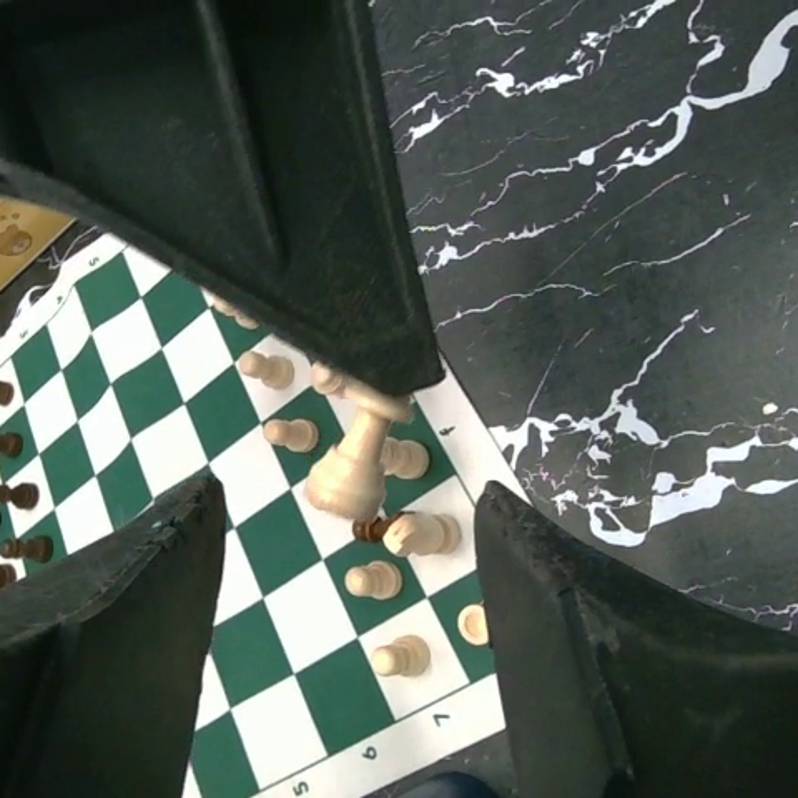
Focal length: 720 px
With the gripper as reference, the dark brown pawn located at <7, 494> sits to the left.
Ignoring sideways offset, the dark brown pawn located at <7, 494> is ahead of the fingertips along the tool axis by 140 mm.
